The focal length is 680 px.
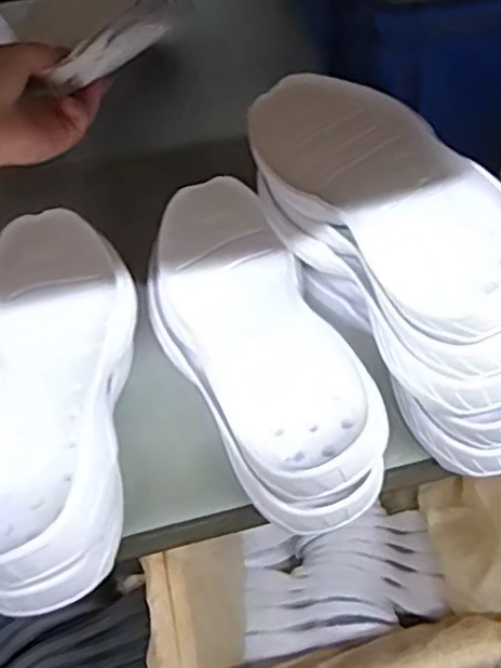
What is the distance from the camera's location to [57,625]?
3.552 ft

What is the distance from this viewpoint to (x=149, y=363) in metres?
0.496

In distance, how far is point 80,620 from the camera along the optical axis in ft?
3.553

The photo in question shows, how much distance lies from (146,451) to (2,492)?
0.293 feet

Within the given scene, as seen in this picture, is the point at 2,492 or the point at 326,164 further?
the point at 326,164

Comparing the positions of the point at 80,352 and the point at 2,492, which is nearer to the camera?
the point at 2,492

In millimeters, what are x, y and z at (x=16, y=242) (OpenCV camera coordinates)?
(-171, -69, 521)

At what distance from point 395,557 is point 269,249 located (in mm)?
748

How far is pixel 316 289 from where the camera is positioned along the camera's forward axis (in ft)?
1.620

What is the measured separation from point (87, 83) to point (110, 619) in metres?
0.845

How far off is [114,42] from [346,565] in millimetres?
870

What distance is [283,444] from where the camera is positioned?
40.3cm

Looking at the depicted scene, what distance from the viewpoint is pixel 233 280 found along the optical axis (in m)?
0.502

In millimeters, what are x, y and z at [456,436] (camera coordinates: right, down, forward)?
(123, 60, 403)

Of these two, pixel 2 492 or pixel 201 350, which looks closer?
pixel 2 492

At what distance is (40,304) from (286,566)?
81.1cm

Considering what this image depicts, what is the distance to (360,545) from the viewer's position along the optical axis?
3.623 ft

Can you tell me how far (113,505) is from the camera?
39.1cm

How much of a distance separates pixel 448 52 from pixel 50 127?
27.7cm

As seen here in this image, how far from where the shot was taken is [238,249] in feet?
1.705

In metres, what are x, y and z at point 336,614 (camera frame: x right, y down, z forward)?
(0.133, 0.421, 1.055)
